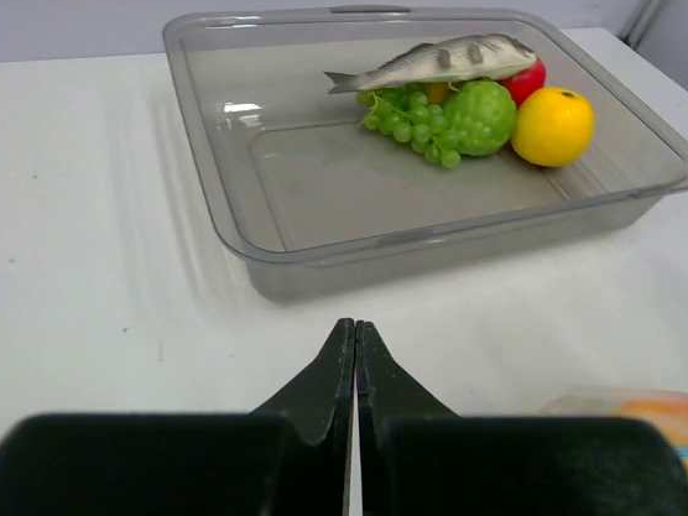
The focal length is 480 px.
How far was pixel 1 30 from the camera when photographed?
0.495 metres

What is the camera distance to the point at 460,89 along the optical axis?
1.582 ft

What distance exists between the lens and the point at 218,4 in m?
0.547

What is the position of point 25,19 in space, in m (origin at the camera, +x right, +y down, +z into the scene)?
(-0.315, -0.236, 0.495)

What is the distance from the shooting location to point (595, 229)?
45.9 cm

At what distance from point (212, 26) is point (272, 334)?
0.297 m

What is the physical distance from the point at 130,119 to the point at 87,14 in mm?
130

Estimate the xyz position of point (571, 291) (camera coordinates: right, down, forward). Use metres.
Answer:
(0.198, 0.029, 0.410)

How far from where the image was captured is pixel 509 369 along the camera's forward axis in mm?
353

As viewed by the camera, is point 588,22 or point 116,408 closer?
point 116,408

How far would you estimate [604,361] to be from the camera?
367 mm

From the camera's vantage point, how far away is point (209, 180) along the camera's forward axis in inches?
12.46

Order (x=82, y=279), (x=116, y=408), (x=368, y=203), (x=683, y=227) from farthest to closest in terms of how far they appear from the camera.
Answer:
(x=683, y=227)
(x=368, y=203)
(x=82, y=279)
(x=116, y=408)

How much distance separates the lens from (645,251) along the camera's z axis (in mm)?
454

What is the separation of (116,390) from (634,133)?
0.495 metres

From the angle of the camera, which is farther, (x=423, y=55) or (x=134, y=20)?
(x=134, y=20)

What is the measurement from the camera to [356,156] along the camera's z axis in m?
0.489

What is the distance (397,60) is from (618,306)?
12.45 inches

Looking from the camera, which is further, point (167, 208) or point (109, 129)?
point (109, 129)

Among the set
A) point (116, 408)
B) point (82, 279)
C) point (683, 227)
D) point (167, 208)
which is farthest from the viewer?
point (683, 227)

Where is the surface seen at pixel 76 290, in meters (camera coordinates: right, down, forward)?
(-0.192, 0.023, 0.351)

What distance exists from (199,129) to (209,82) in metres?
0.143

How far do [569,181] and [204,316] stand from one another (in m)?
0.398
